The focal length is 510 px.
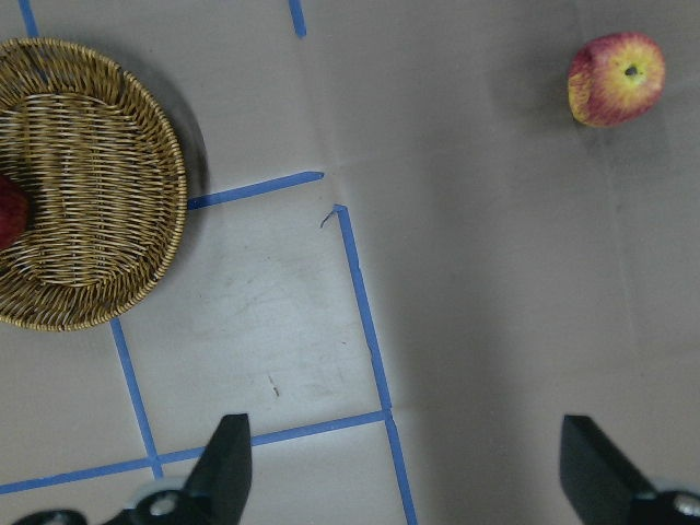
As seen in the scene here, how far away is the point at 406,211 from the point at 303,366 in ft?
0.580

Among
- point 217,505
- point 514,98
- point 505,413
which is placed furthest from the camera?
point 505,413

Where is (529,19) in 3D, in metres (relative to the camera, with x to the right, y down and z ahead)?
(0.154, -0.213, 0.444)

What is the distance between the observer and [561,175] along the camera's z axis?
0.456m

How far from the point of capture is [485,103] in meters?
0.452

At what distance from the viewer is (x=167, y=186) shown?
0.458m

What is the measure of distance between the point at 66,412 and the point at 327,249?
1.003ft

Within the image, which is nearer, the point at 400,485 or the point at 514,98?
the point at 514,98

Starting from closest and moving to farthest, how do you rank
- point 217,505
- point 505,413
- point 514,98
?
point 217,505
point 514,98
point 505,413

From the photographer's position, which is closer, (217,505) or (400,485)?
(217,505)

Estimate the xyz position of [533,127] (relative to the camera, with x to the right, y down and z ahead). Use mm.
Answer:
(160, -120, 453)

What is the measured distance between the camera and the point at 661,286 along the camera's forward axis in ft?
1.520

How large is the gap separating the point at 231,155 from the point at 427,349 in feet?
0.841

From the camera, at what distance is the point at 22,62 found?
43.5 cm

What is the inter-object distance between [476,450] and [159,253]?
35.1 centimetres

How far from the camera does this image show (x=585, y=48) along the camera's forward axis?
1.321 feet

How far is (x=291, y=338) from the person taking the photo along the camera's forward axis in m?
0.482

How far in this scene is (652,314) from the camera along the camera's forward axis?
466mm

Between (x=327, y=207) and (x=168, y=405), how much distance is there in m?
0.248

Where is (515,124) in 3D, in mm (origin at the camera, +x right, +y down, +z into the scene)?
(144, -123, 453)

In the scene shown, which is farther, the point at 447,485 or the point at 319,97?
the point at 447,485

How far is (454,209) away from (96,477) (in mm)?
439

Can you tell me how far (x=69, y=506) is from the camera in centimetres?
50.9
